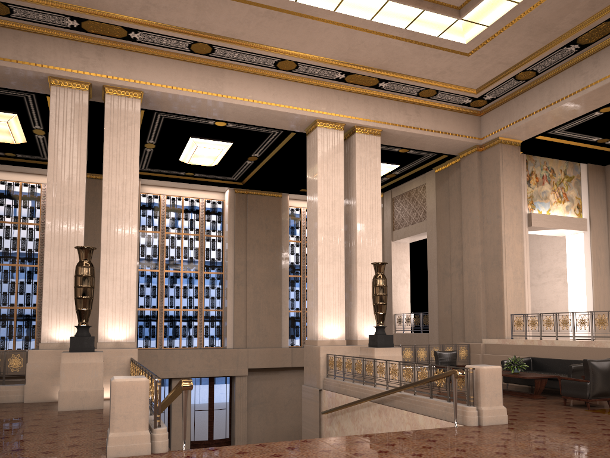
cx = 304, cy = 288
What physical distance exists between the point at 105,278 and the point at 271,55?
5894mm

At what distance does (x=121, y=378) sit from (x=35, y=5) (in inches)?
310

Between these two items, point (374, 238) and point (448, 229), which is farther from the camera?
point (448, 229)

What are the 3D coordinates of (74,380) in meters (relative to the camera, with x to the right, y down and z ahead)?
(-3.84, 1.53, 8.76)

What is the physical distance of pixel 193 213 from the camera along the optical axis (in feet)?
61.4

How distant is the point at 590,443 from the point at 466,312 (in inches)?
338

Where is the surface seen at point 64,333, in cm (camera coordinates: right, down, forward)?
(-468, 86, 1021)

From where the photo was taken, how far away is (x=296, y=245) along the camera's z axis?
66.0 ft

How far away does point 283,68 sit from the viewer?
1188 cm

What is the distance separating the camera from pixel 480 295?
1406cm

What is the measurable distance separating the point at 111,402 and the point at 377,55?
939 centimetres

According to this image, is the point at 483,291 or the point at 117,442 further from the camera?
the point at 483,291

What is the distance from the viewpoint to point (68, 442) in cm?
622

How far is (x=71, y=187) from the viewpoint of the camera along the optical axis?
1045 centimetres

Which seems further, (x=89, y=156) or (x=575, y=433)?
(x=89, y=156)

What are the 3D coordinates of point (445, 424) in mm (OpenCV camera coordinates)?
(2054, 1966, 7653)

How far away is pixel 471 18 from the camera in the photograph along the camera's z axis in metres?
10.1

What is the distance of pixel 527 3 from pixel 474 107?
4.34 m

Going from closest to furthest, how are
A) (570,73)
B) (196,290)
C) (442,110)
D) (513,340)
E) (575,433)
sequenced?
(575,433), (570,73), (513,340), (442,110), (196,290)

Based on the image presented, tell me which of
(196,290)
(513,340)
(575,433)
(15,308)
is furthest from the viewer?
(196,290)

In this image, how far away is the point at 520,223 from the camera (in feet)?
45.4

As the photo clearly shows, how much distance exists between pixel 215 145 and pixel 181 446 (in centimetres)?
966

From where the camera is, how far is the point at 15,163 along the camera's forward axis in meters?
16.0
